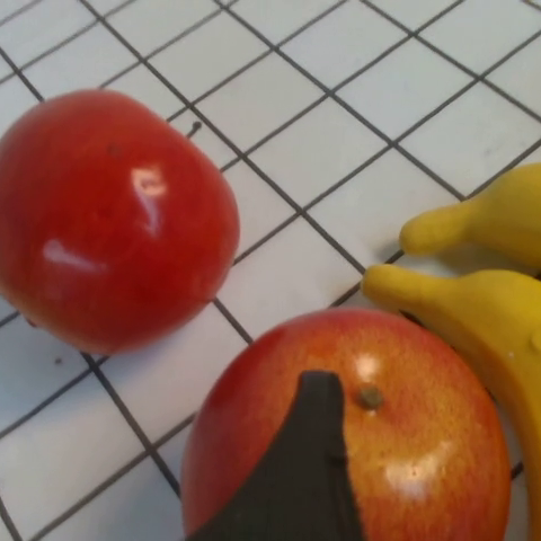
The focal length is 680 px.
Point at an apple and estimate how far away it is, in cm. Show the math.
Position in the image: (106, 230)
Edges: (2, 136), (200, 310)
Apparent size = sqrt((200 - 2)^2 + (310 - 136)^2) = 264 px
Physical size ≈ 7.8 cm
Depth = focal length * physical size / apparent size = 680 * 7.8 / 264 = 20.1 cm
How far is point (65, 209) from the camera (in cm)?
18.6
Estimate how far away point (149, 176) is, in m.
0.192
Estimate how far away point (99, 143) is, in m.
0.191
